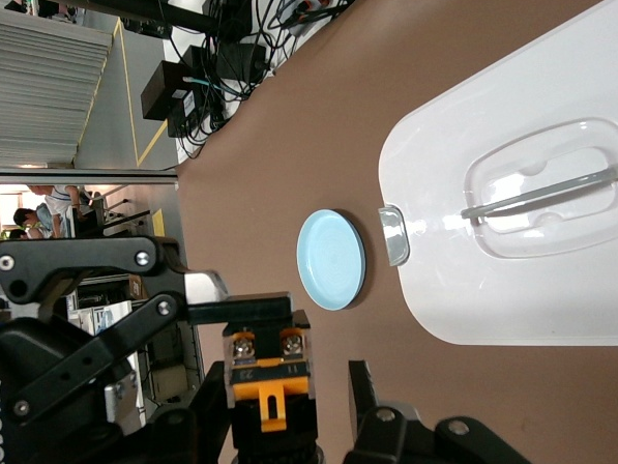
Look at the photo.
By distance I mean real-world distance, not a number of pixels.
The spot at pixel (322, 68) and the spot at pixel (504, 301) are 54.9 cm apart.
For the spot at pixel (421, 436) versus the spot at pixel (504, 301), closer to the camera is the spot at pixel (421, 436).
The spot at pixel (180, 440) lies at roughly 10.4 cm from the camera.
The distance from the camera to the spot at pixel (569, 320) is 30.2 cm.
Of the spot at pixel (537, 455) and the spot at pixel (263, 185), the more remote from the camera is the spot at pixel (263, 185).
